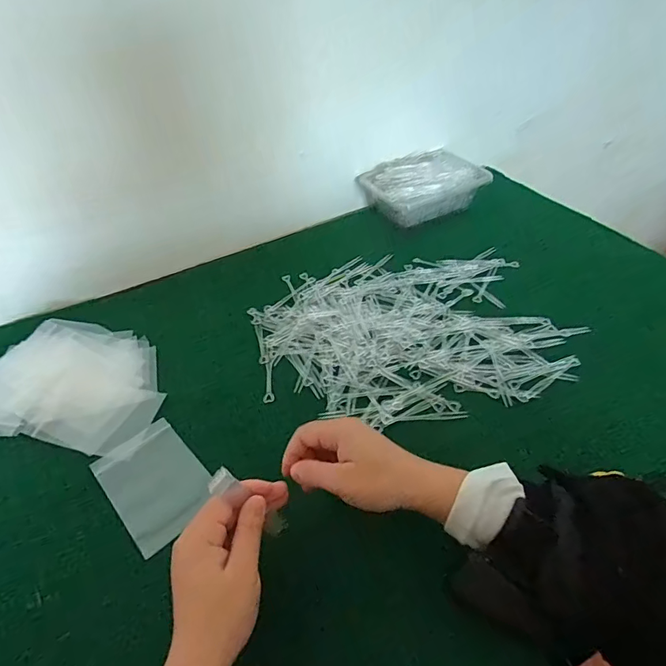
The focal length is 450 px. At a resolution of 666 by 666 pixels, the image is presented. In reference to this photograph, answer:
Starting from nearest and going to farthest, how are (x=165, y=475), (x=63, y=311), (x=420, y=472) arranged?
(x=420, y=472) → (x=165, y=475) → (x=63, y=311)

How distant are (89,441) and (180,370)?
116 mm

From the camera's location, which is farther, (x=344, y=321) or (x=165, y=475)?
(x=344, y=321)

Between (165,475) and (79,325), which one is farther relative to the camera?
(79,325)

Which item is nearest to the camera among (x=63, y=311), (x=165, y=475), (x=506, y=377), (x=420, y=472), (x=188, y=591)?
(x=188, y=591)

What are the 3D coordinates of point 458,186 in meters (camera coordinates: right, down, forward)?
(0.187, -0.217, 0.676)

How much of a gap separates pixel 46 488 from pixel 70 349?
17.5cm

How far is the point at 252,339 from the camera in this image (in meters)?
0.558

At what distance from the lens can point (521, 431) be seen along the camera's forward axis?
1.454 ft

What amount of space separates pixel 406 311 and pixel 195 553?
1.194ft

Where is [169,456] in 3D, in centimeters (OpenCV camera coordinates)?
(-16.2, 12.2, 44.9)

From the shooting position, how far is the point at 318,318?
56.0 cm

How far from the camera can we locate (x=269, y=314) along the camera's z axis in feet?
1.923

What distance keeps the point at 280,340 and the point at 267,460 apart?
15.7 cm

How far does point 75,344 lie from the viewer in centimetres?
54.2

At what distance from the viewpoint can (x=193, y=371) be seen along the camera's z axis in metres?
0.523

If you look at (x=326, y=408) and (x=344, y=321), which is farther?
(x=344, y=321)

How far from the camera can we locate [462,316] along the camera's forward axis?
1.820 feet

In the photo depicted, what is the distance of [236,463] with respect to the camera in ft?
1.454

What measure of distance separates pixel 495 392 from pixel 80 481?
1.372 feet

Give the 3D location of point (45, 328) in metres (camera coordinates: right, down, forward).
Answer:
(-0.356, -0.006, 0.564)

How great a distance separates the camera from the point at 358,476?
342 millimetres

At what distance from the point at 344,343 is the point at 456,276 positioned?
7.64 inches
